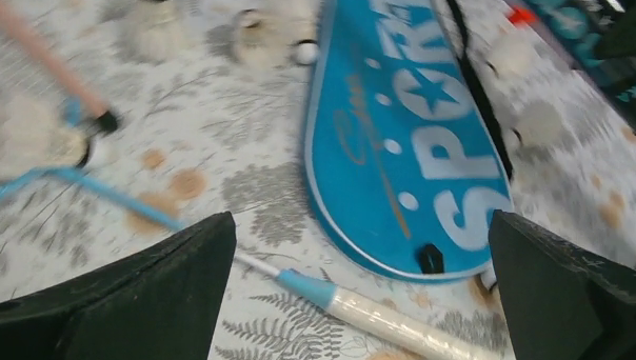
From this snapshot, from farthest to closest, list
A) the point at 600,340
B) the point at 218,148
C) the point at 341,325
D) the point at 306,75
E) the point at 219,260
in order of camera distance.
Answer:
1. the point at 306,75
2. the point at 218,148
3. the point at 341,325
4. the point at 219,260
5. the point at 600,340

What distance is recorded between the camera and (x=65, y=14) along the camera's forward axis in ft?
1.582

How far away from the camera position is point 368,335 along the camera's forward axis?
393mm

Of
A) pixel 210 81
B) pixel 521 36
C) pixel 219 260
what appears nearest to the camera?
pixel 219 260

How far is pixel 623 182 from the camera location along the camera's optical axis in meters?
0.621

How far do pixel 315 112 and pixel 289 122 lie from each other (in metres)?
0.031

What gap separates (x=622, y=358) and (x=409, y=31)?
621mm

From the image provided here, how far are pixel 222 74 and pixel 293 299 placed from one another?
0.256 meters

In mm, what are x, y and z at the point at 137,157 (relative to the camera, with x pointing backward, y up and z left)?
(-421, 21, 159)

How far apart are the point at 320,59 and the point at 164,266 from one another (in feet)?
1.528

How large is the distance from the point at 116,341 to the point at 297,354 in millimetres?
304

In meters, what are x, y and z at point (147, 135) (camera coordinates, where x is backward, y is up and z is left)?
(-0.436, 0.042, 0.156)

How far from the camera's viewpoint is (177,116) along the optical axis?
17.95 inches

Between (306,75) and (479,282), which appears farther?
(306,75)

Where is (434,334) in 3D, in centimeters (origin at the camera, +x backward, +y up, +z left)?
(-38.1, -13.1, -9.9)

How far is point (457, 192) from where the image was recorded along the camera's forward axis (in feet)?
1.609

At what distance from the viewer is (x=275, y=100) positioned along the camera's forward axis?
1.655 ft

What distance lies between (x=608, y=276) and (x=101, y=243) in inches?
14.40

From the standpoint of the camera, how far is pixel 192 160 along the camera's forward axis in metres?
0.435

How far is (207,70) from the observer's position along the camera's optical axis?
0.499m

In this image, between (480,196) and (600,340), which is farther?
(480,196)

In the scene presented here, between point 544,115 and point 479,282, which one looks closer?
point 479,282

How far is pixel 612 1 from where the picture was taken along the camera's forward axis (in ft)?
1.045
